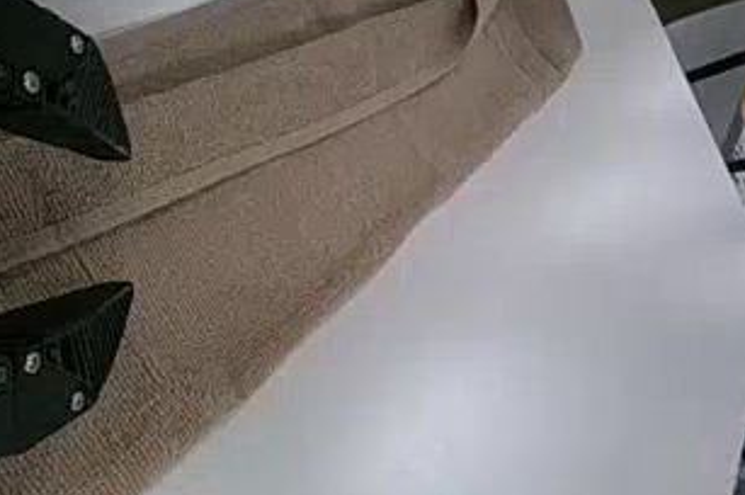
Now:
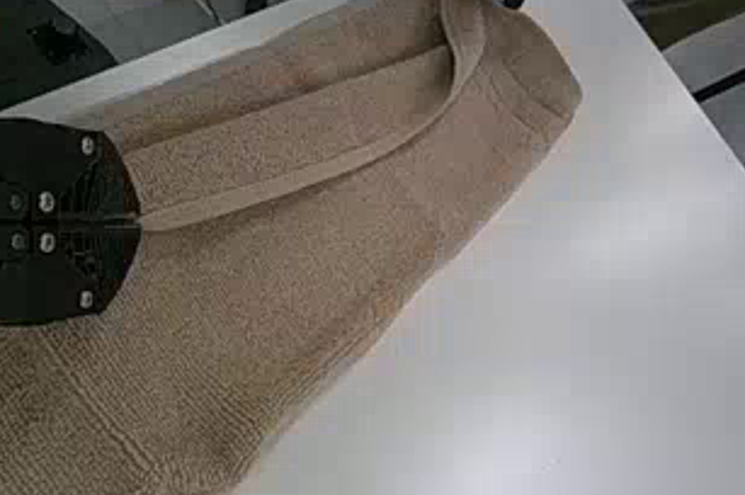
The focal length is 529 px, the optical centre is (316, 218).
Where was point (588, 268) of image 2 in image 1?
[562, 222]
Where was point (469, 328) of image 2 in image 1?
[446, 263]
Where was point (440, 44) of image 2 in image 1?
out of view
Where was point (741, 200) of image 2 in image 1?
[711, 178]
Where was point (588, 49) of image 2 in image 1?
[595, 9]
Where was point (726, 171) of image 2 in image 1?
[704, 148]
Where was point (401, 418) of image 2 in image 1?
[375, 335]
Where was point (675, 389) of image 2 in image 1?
[622, 341]
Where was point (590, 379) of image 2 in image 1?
[549, 323]
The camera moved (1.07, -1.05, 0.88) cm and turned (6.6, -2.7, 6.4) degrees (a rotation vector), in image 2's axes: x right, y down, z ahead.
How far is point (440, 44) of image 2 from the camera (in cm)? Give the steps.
Match in image 1: out of view, so can't triangulate
Depth by eye ≈ 38.8 cm
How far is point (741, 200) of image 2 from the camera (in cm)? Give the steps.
Match in image 1: (711, 178)
Lens distortion: small
Without the rotation = (711, 178) rotated by (-6.6, 2.7, -6.4) degrees = (744, 192)
Parallax in y = 192 - 200 = -8 px, too small to triangulate
Depth by eye ≈ 60.0 cm
